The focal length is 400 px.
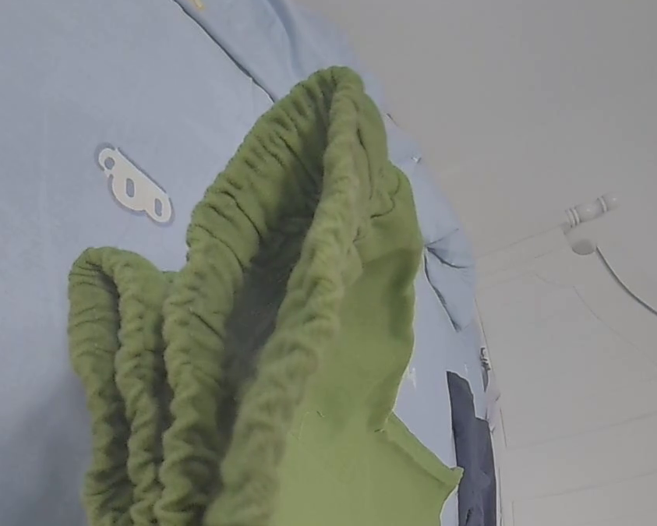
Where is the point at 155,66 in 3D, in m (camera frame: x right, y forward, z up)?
(-0.111, 0.256, 0.144)

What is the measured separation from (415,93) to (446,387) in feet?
4.000

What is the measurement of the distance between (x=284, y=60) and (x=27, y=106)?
0.372 m

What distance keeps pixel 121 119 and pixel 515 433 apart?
1141mm

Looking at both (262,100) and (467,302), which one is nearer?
(262,100)

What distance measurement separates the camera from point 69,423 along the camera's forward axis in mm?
108

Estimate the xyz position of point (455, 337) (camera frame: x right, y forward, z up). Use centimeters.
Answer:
(28.0, 90.6, -15.2)

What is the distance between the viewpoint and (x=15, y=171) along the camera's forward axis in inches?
4.91

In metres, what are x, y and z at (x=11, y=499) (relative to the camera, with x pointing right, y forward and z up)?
(-0.088, 0.079, -0.070)

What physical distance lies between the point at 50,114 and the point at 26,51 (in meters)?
0.043

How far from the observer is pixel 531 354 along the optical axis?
1.135 m

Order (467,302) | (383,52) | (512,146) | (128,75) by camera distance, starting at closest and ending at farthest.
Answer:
(128,75), (467,302), (383,52), (512,146)

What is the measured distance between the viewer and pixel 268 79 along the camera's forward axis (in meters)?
0.436

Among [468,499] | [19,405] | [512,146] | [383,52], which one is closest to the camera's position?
[19,405]

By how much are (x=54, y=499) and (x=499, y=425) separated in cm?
116.1

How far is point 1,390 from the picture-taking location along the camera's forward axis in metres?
0.090

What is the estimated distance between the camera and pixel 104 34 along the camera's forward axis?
219 mm

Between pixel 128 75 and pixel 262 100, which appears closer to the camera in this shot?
pixel 128 75

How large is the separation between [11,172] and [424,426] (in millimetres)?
507

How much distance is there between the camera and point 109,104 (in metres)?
0.195

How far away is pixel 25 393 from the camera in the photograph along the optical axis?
97 millimetres

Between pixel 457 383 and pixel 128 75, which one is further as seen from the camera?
pixel 457 383

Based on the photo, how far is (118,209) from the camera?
6.69 inches
